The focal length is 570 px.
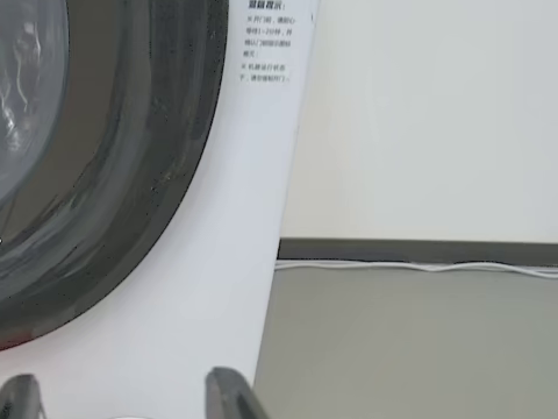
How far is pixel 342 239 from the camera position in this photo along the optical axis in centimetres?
87.9

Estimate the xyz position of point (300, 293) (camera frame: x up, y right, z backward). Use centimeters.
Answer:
(-12.1, 3.0, -85.1)

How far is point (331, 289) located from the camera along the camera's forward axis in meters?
0.87

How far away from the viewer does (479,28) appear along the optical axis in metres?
0.77

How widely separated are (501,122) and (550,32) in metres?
0.11

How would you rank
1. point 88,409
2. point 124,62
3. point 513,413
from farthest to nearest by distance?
1. point 513,413
2. point 88,409
3. point 124,62

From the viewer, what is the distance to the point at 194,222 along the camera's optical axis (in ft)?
1.31

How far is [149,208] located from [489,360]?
0.55 meters

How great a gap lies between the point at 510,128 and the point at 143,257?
59.5 centimetres

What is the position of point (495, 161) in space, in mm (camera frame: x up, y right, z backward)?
(57, 269, -856)

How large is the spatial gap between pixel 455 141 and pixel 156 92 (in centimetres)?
56.3

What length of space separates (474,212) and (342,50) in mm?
304

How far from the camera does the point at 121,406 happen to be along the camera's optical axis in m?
0.46

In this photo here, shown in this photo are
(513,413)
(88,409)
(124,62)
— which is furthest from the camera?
(513,413)

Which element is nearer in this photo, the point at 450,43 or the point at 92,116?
the point at 92,116

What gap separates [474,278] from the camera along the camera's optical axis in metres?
0.92

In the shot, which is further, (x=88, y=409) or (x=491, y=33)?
(x=491, y=33)

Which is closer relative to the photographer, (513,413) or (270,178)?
(270,178)

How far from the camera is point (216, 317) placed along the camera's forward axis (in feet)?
1.44

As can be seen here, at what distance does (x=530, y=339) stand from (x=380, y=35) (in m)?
0.42

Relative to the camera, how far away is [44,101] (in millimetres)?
363

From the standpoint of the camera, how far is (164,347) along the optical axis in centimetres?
44.2

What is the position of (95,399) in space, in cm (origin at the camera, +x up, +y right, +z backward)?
(-16.2, -15.1, -45.6)
